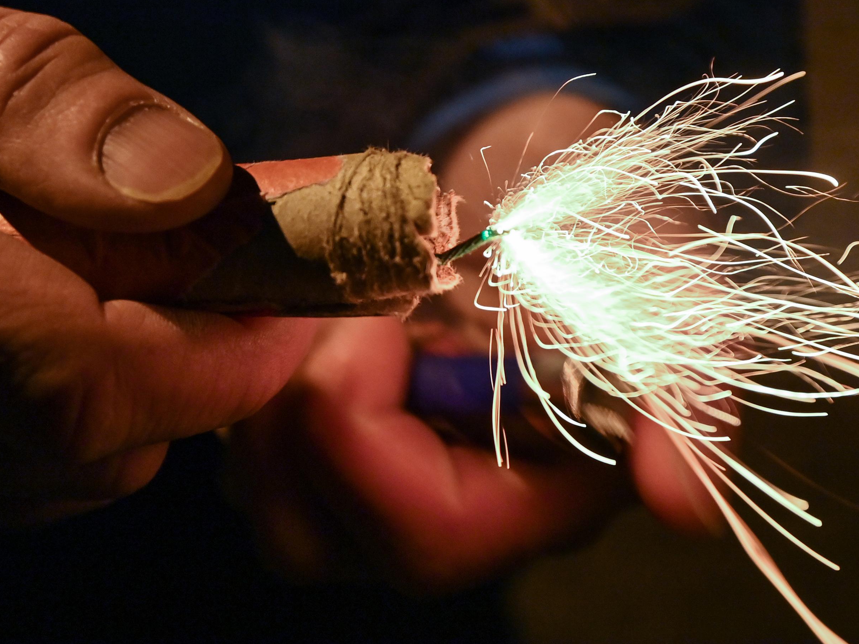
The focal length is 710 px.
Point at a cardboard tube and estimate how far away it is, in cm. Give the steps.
Pixel: (337, 240)
Edges: (181, 297), (454, 207)
Size in the image = sqrt((454 - 181)**2 + (297 - 207)**2) = 287 px
Real size ~ 4.0 cm
Distance = focal length * real size / size in the image = 710 * 4.0 / 287 = 9.9 cm
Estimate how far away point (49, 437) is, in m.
0.098
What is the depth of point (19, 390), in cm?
9.4
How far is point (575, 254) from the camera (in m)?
0.130
